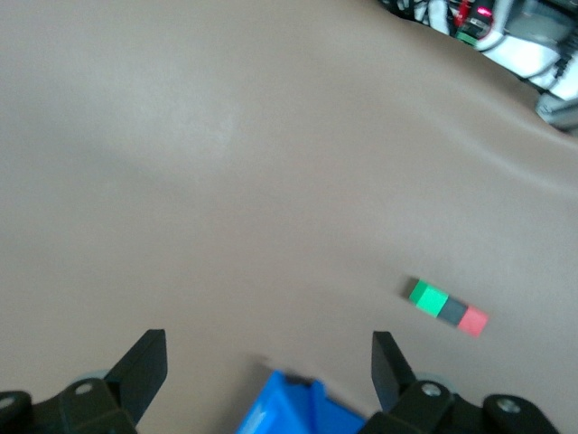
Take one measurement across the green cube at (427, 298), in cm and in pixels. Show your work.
Actual size ≈ 3.8 cm
Edges: (422, 310), (434, 287)
Apparent size = √((434 − 422)² + (310 − 287)²) = 26 px
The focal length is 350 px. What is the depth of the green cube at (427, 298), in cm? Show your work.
Depth = focal length × actual size / apparent size = 350 × 3.8 / 26 = 51.2 cm
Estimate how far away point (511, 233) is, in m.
0.521
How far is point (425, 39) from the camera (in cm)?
49.7
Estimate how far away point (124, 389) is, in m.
0.115
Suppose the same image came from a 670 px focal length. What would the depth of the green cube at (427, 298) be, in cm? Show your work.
Depth = focal length × actual size / apparent size = 670 × 3.8 / 26 = 97.9 cm
